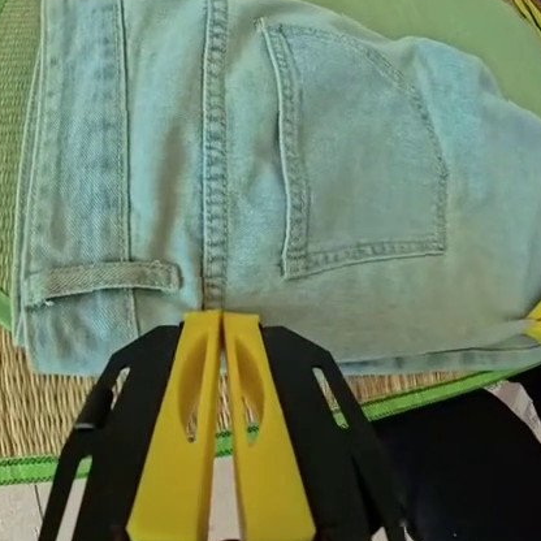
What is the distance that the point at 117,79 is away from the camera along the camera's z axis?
21.5 centimetres

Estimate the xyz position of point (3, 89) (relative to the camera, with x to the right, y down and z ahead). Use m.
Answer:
(-0.184, -0.140, 0.205)

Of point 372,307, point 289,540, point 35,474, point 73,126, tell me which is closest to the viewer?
point 289,540

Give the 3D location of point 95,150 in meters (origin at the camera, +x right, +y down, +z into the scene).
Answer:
(-0.105, -0.078, 0.207)

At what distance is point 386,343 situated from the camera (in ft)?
0.850

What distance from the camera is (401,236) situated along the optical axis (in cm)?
28.8

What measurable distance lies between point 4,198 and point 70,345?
0.349ft

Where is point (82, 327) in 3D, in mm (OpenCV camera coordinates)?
(-102, 29, 181)

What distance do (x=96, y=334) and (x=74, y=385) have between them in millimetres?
34

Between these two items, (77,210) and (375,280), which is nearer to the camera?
(77,210)

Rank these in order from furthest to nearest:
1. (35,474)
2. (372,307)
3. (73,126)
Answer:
(372,307), (73,126), (35,474)

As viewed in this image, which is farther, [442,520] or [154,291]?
[442,520]

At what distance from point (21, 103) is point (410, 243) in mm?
311

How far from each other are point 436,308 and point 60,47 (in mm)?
359

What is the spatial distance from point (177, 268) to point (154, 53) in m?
0.150

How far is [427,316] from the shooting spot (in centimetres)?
28.1

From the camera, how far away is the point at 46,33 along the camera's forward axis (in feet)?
0.739

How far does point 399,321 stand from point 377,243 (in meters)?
0.061

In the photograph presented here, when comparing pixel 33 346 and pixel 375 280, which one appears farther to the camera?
pixel 375 280

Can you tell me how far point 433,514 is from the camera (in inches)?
10.88

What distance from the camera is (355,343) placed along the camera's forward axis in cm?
24.8

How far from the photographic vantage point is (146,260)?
20.5 centimetres

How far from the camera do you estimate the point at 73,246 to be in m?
0.192
